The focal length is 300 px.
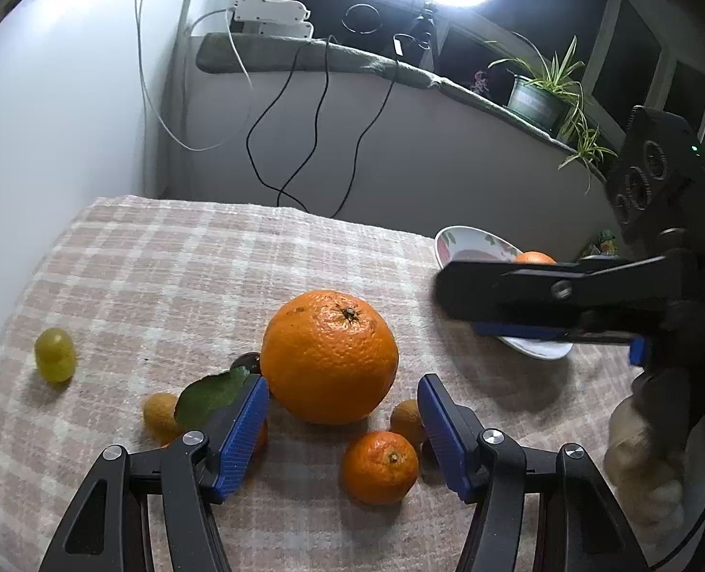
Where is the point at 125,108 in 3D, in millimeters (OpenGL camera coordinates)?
(-314, 258, -265)

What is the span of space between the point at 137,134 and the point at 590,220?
1133 mm

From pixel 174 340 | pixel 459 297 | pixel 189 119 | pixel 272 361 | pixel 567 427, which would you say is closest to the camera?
pixel 459 297

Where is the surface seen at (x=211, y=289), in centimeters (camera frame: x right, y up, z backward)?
(-10.4, -0.2, -20.1)

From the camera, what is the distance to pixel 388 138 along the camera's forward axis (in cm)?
51.2

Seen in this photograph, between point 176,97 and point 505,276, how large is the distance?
23.36 inches

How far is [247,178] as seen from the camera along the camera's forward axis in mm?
517

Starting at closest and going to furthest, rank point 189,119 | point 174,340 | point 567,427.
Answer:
point 174,340
point 567,427
point 189,119

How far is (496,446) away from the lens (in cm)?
6.7

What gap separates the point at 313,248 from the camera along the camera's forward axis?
0.877 ft

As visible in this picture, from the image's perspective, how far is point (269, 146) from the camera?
48.0 centimetres

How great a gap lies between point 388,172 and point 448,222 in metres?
0.199

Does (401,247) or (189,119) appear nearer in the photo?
(401,247)

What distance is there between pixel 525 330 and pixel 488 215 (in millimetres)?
676

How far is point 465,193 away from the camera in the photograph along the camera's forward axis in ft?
2.010

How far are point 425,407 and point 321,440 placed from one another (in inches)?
2.95

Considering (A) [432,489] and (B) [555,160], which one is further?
(B) [555,160]

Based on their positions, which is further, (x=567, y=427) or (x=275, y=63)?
(x=275, y=63)

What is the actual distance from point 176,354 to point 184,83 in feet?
1.650

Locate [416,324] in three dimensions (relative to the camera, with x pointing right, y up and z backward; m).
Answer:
(0.052, -0.031, -0.235)

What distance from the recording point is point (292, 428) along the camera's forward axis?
0.149 m

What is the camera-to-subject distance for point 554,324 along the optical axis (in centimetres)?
6.6

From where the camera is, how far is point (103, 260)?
185 millimetres
